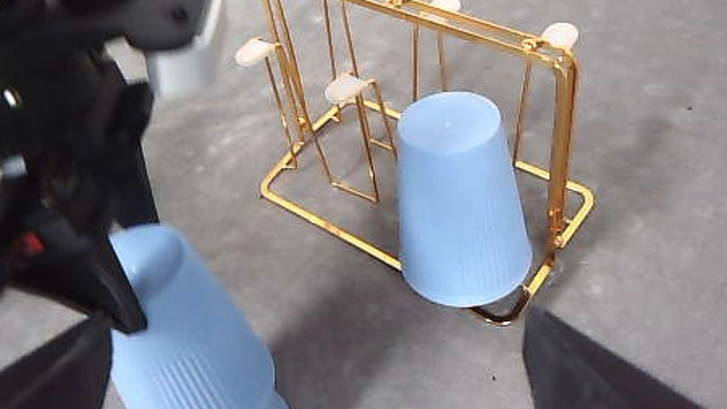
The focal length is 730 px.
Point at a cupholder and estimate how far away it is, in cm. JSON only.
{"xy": [417, 10], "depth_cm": 43.3}
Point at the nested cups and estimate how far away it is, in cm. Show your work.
Pixel: (191, 364)
Endpoints: (118, 395), (256, 335)
Apparent size = √((256 - 118)² + (395 - 335)²) = 150 px
True size ≈ 7.9 cm
Distance from the camera = focal length · true size / apparent size = 730 · 7.9 / 150 = 38.4 cm
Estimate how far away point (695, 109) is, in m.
0.557
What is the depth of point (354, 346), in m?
0.479
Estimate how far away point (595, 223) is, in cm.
50.5
